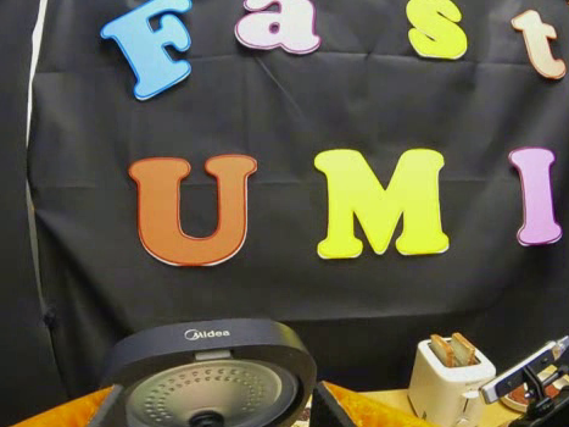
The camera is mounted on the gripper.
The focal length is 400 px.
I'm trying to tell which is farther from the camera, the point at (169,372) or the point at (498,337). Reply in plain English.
Of the point at (169,372) and the point at (498,337), the one sitting further away is the point at (498,337).
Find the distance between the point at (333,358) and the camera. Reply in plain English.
From the lens, the point at (333,358) is about 94.1 centimetres away.
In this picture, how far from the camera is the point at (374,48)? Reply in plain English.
The range from the camera to the point at (374,48) is 95.6 centimetres.
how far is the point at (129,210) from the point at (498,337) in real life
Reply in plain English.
Between the point at (498,337) and the point at (129,210), the distance is 105.9 centimetres.
